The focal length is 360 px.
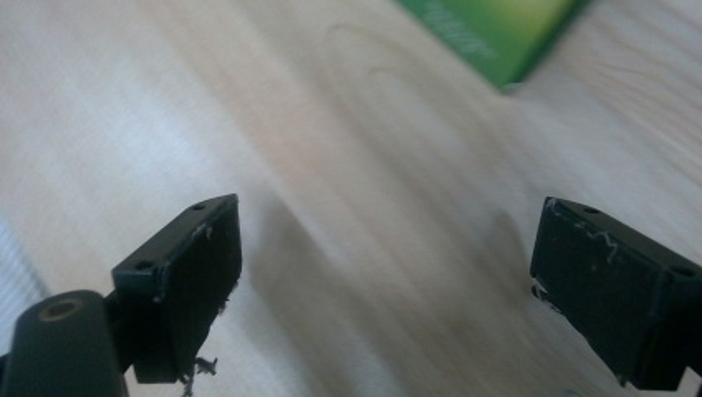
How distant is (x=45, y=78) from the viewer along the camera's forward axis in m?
0.129

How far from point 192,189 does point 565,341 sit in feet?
0.399

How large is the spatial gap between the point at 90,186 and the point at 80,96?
0.111ft

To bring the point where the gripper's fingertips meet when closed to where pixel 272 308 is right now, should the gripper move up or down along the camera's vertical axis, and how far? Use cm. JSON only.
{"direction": "down", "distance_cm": 2.5}

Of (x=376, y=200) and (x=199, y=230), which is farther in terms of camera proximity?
(x=376, y=200)

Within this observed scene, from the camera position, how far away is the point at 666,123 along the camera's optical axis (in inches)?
4.33

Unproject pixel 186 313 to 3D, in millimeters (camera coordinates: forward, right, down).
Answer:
(69, -31, 22)

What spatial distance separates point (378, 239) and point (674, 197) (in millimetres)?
89

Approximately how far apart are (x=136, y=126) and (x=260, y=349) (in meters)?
0.086

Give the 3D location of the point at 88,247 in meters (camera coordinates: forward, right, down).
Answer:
(0.116, -0.085, 0.016)

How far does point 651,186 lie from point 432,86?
0.237 ft

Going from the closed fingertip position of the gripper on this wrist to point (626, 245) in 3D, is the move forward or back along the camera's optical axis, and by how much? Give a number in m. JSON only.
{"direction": "back", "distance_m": 0.046}

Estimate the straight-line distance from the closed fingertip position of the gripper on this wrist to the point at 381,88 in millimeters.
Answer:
45

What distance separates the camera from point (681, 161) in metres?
0.108

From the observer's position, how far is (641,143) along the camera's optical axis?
110mm

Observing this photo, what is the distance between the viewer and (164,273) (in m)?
0.062

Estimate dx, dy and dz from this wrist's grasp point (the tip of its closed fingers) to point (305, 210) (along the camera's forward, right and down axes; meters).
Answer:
(0.001, -0.023, -0.005)

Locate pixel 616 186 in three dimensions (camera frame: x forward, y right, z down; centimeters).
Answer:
(10.8, 8.1, -0.4)

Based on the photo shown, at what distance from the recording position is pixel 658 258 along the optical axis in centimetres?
6.2

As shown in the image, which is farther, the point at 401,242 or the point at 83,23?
the point at 83,23

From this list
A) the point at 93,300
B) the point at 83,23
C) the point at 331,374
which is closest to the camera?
the point at 93,300

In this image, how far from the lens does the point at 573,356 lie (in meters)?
0.100

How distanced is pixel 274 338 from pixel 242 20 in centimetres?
10.8

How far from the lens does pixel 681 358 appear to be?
0.204 feet

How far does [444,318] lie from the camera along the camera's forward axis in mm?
104

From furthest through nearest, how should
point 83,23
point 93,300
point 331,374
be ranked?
point 83,23
point 331,374
point 93,300

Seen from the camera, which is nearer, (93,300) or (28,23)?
(93,300)
